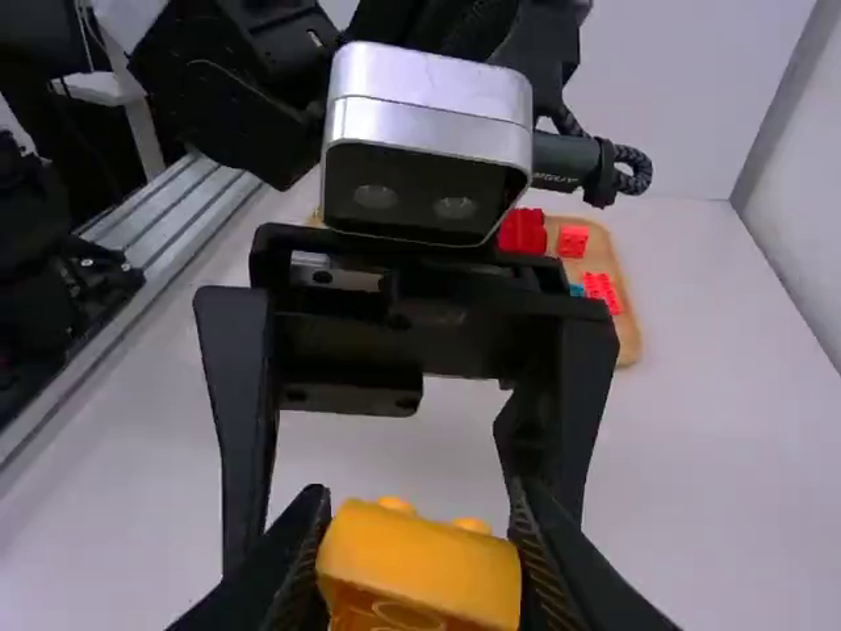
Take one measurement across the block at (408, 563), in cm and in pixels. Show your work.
Physical size: about 3.1 cm
Endpoints: (316, 563), (519, 563)
Apparent size = 519 - 316 = 203 px
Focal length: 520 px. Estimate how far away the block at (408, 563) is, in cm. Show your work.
Distance = focal length * physical size / apparent size = 520 * 3.1 / 203 = 7.9 cm
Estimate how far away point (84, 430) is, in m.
0.41
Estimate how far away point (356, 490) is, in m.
0.38
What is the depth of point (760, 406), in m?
0.45
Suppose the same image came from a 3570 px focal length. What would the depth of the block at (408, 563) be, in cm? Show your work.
Distance = focal length * physical size / apparent size = 3570 * 3.1 / 203 = 54.5 cm
